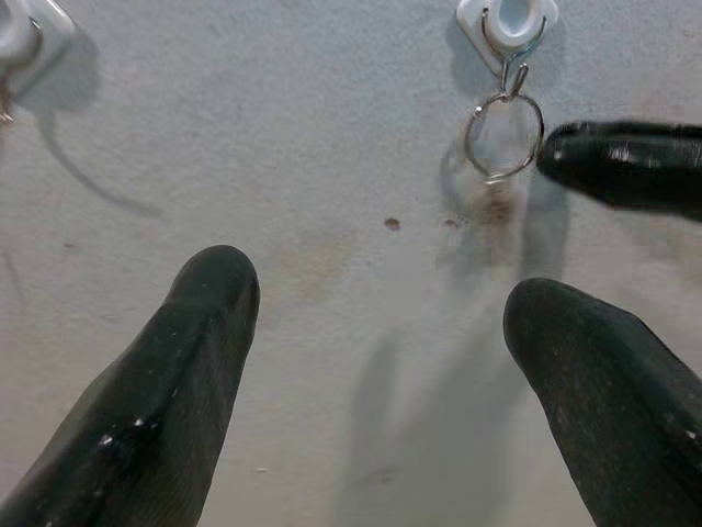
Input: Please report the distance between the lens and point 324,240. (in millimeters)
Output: approx. 237 mm
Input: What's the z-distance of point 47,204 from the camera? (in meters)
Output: approx. 0.200 m
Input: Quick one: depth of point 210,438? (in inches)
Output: approx. 2.8 in
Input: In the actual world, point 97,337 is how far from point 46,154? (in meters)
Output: approx. 0.093 m
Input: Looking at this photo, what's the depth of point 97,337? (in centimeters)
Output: approx. 22.9 cm
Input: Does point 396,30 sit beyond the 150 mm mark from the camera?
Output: yes
